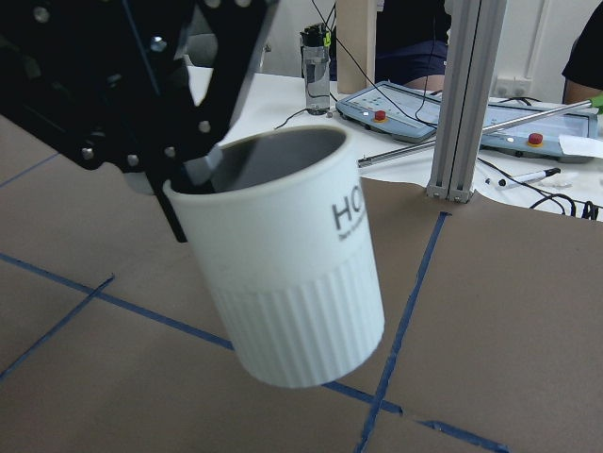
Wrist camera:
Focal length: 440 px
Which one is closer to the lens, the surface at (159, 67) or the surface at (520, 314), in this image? The surface at (159, 67)
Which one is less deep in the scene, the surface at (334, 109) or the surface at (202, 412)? The surface at (202, 412)
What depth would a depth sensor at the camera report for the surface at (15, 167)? 89 cm
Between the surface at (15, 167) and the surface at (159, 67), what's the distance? 89 cm
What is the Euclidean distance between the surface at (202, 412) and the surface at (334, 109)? 99 cm
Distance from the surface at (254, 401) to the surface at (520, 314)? 33 cm
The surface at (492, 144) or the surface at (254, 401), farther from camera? The surface at (492, 144)
